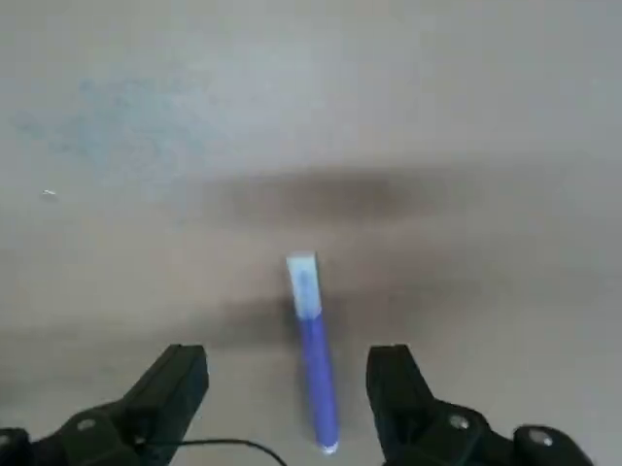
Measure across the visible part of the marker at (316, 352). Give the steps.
Real size ≈ 1.6 cm
Edge pixels: (303, 355), (328, 351)
Size in the image = √((328 − 303)² + (355 − 351)²) = 25 px
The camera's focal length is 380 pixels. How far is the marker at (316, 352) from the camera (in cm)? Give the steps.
Depth = focal length × real size / size in the image = 380 × 1.6 / 25 = 24.3 cm
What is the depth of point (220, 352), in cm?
24.1
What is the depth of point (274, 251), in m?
0.225
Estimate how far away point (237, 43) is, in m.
0.199
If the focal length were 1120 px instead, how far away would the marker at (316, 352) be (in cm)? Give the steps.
Depth = focal length × real size / size in the image = 1120 × 1.6 / 25 = 71.7 cm
